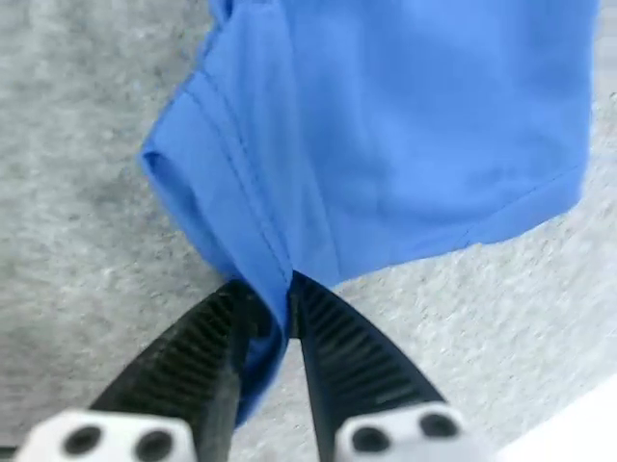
**Question:** How far apart, point to point, are the point at (21, 109) and the blue shirt seen at (405, 126)?
A) 17.3 centimetres
B) 11.8 centimetres
**Answer:** B)

**Question:** please estimate depth for the blue shirt seen at (405, 126)
A) 48.2 centimetres
B) 15.8 centimetres
C) 27.5 centimetres
**Answer:** B)

**Question:** Quick check: how far is the point at (596, 156) from the point at (472, 384)?
A) 10.2 centimetres
B) 18.0 centimetres
**Answer:** B)

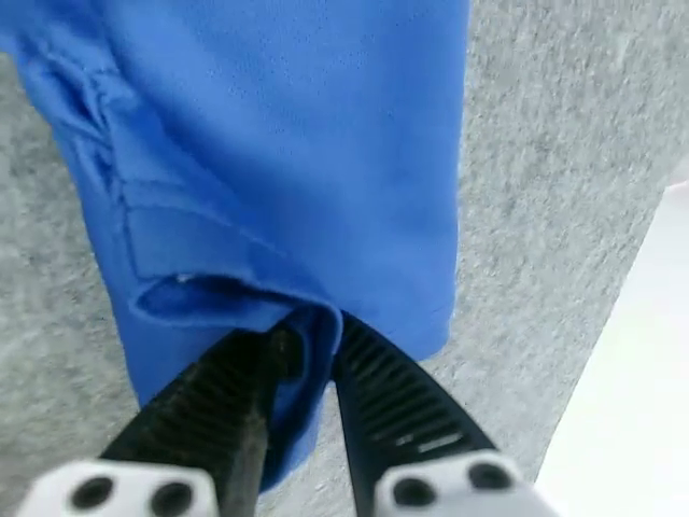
**Question:** How far apart, point to point, are the blue shirt seen at (292, 141) and the point at (40, 114)?
A) 3.6 centimetres
B) 6.2 centimetres
**Answer:** B)

**Question:** please estimate depth for the point at (293, 478)
A) 26.3 centimetres
B) 15.5 centimetres
**Answer:** A)

**Question:** Quick check: how far is the point at (472, 116) from the point at (535, 67)?
A) 2.0 centimetres
B) 3.7 centimetres
**Answer:** B)

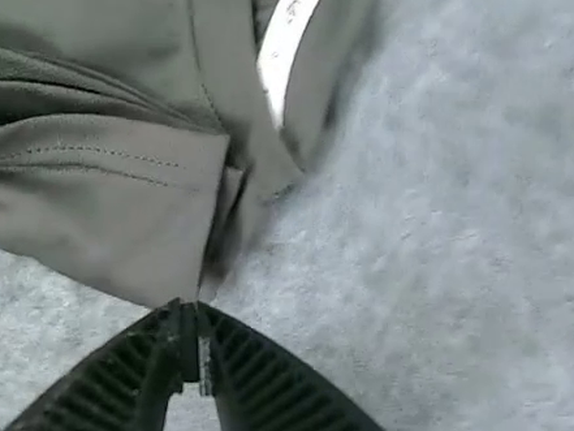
**Question:** How far apart, point to point, are the point at (7, 413) and the white neck label seen at (293, 9)?
A) 9.3 centimetres
B) 4.5 centimetres
C) 2.2 centimetres
D) 19.4 centimetres
**Answer:** D)

**Question:** please estimate depth for the point at (353, 289)
A) 37.4 centimetres
B) 8.7 centimetres
C) 14.1 centimetres
D) 23.0 centimetres
**Answer:** D)

**Question:** Quick check: how far is the point at (513, 264) from the point at (27, 168)?
A) 17.7 centimetres
B) 11.3 centimetres
**Answer:** A)

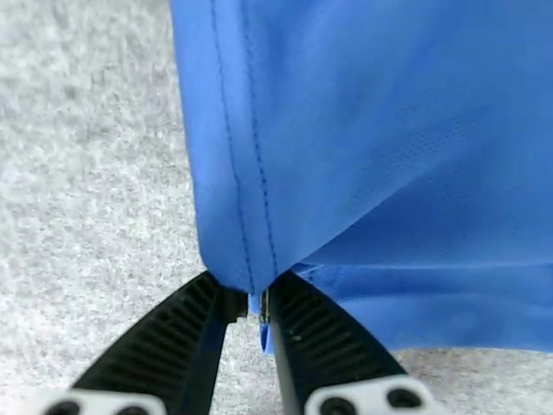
**Question:** How far apart, point to point, are the point at (243, 185) and the point at (241, 276)?
A) 8.9 centimetres
B) 2.6 centimetres
C) 4.0 centimetres
D) 6.0 centimetres
**Answer:** B)

**Question:** please estimate depth for the point at (241, 276)
A) 22.6 centimetres
B) 84.2 centimetres
C) 43.6 centimetres
D) 11.7 centimetres
**Answer:** D)

**Question:** Quick check: how far is the point at (113, 72) from the point at (16, 304)?
A) 5.7 centimetres
B) 12.3 centimetres
**Answer:** B)

